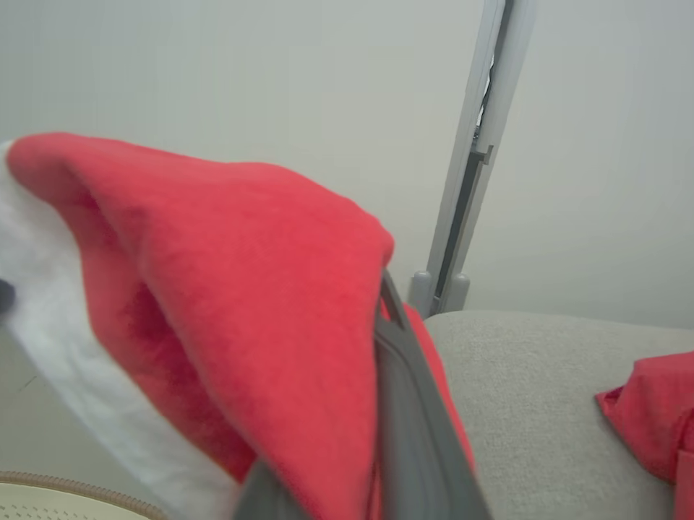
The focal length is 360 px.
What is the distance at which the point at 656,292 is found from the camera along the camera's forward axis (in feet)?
2.314

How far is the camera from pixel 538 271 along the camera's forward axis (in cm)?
70.0

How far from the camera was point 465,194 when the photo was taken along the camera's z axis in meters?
0.637

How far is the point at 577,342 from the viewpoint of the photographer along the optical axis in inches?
14.32

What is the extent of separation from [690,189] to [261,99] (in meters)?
0.786

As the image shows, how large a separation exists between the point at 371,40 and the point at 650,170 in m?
0.538

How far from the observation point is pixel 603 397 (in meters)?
0.276

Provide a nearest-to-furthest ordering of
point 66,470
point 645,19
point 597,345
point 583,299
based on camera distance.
point 597,345 < point 645,19 < point 66,470 < point 583,299

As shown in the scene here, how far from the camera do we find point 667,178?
59.3 centimetres

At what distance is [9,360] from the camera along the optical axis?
0.730 metres

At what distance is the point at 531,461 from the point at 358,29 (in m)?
0.579

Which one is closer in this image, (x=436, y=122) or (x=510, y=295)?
(x=436, y=122)

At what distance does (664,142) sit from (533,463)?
0.635 metres

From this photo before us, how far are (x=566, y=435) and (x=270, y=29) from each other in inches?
24.50

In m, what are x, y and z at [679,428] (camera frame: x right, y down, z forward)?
(0.205, 0.105, 0.199)

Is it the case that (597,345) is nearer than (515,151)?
Yes

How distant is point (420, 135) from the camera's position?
0.590m

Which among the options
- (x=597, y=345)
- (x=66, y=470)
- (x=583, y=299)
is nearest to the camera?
(x=597, y=345)

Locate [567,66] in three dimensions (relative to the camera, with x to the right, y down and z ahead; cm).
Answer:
(34.6, -30.5, 52.5)

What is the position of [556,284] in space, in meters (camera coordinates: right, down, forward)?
(0.437, 0.051, 0.712)

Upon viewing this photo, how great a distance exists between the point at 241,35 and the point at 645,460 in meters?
0.680

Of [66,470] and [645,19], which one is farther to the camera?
[66,470]

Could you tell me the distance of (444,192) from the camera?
634mm
